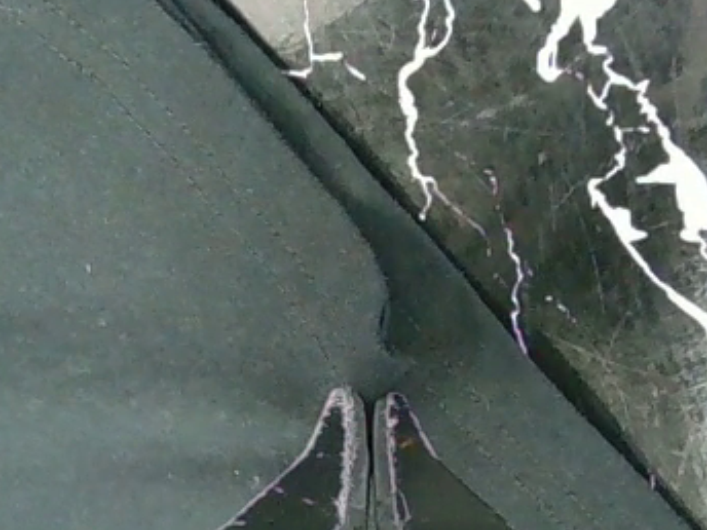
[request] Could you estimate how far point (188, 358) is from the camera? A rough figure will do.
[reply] 18 centimetres
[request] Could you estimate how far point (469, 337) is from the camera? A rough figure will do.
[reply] 16 centimetres
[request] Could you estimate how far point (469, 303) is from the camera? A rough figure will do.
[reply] 16 centimetres
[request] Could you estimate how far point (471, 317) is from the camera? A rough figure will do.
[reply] 16 centimetres
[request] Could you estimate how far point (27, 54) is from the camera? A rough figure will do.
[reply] 17 centimetres
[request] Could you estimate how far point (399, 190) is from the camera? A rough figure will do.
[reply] 16 centimetres
